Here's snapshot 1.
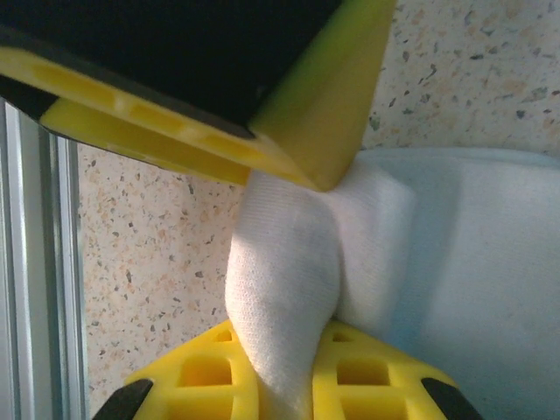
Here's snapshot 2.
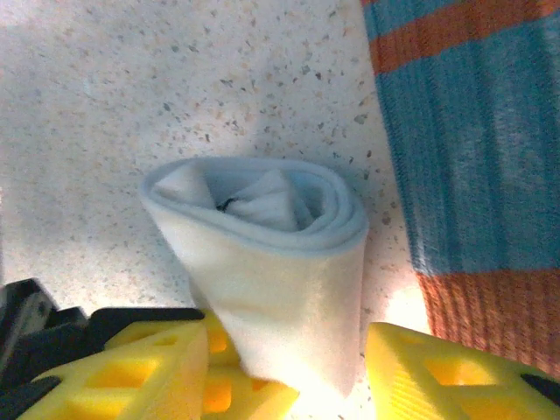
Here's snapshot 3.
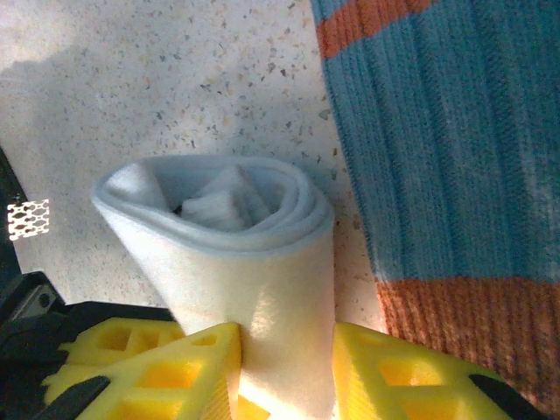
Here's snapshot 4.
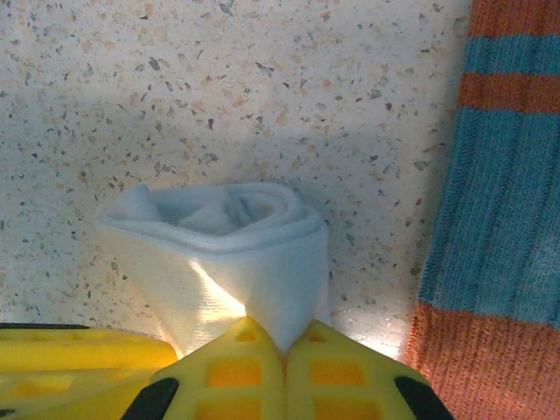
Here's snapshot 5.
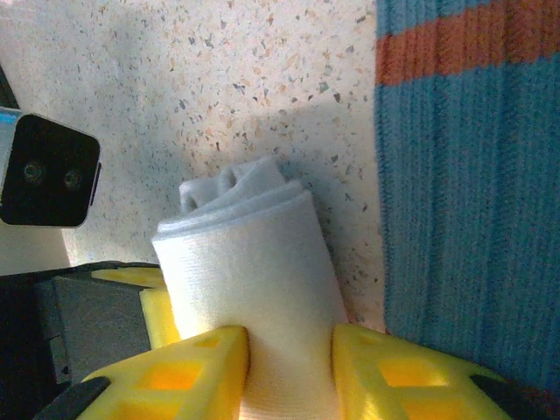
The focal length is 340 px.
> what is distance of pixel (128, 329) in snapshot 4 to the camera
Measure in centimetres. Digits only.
14.0
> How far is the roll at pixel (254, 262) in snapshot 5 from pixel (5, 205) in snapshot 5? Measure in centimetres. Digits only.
10.0
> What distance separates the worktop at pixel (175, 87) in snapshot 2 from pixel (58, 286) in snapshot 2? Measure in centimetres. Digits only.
23.5
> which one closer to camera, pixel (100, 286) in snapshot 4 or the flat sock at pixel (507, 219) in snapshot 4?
flat sock at pixel (507, 219) in snapshot 4
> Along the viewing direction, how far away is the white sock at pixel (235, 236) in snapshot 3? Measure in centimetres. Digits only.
8.0
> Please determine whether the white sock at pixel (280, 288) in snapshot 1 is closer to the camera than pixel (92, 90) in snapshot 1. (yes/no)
No
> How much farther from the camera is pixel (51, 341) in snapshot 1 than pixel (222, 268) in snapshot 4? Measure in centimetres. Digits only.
11.1
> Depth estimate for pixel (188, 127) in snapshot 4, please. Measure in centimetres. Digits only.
12.2
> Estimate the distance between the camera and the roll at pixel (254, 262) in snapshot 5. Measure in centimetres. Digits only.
8.3
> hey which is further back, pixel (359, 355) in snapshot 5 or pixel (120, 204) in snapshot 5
pixel (120, 204) in snapshot 5
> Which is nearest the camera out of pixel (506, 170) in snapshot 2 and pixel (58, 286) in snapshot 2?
pixel (506, 170) in snapshot 2
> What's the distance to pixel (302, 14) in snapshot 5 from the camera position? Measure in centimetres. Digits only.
9.4
